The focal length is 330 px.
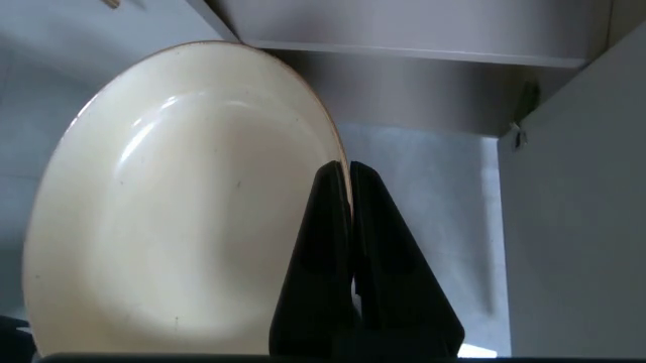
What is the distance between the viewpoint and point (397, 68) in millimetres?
661

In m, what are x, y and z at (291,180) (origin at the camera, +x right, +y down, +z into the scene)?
(-0.014, 0.000, 0.159)

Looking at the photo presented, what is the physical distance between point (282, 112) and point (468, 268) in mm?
676

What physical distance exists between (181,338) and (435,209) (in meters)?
0.664

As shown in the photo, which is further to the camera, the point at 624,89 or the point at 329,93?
the point at 329,93

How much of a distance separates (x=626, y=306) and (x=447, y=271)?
0.481m

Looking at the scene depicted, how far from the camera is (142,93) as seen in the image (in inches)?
6.62

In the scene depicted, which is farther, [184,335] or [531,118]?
[531,118]

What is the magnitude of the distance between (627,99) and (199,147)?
0.971ft

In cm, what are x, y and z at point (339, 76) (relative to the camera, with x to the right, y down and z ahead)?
(4.1, -21.8, 69.3)

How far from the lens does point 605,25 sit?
12.27 inches

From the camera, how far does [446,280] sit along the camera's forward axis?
716 millimetres

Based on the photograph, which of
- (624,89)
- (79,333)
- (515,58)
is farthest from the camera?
(515,58)

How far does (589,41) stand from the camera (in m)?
0.314

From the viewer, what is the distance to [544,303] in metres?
0.397

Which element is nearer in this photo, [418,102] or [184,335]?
[184,335]

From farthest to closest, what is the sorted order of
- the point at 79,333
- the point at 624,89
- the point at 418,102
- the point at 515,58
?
the point at 418,102 > the point at 515,58 > the point at 624,89 > the point at 79,333

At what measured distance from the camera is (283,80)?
0.146 meters

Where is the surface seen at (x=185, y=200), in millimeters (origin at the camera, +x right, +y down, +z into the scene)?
(-71, 11, 175)

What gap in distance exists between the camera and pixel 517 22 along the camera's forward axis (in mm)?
334

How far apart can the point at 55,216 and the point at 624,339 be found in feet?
1.259

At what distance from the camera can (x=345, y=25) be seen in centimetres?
38.1

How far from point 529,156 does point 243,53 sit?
1.374ft
